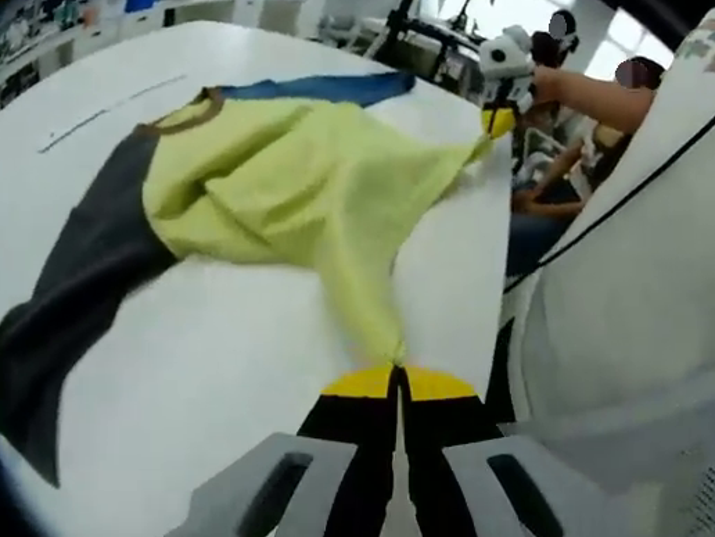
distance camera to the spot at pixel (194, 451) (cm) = 12
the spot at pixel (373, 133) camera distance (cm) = 33
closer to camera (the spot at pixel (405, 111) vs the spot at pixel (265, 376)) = spot at pixel (265, 376)
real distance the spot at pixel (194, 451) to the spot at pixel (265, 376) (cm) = 7
